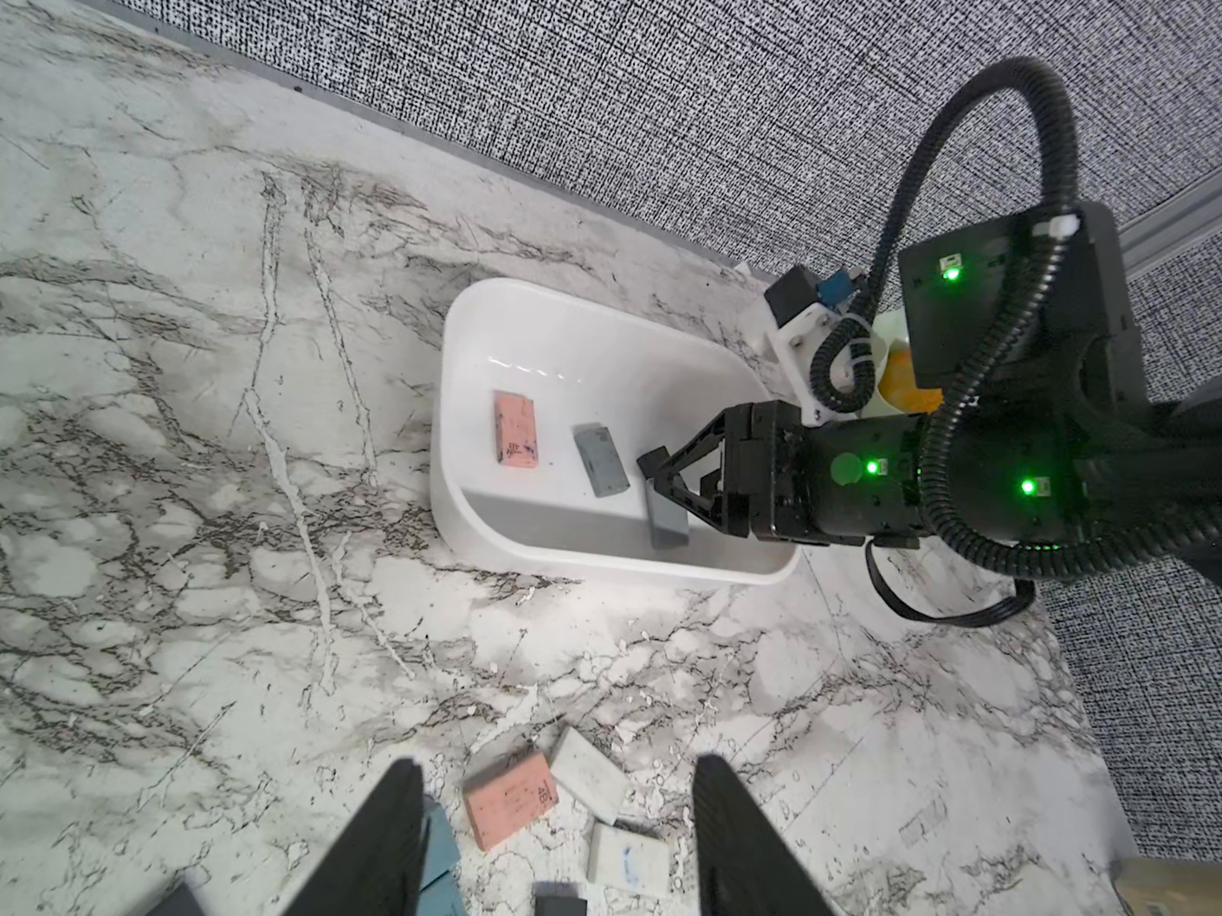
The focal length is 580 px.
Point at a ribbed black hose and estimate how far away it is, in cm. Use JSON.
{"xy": [1047, 564], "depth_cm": 18.8}
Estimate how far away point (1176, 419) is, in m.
0.174
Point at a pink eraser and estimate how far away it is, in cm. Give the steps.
Pixel: (505, 803)
Edges: (472, 824), (552, 778)
Apparent size = √((552 - 472)² + (824 - 778)²) = 92 px
Physical size ≈ 4.3 cm
Depth = focal length × physical size / apparent size = 580 × 4.3 / 92 = 27.1 cm
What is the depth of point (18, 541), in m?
0.242
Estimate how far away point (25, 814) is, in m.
0.212
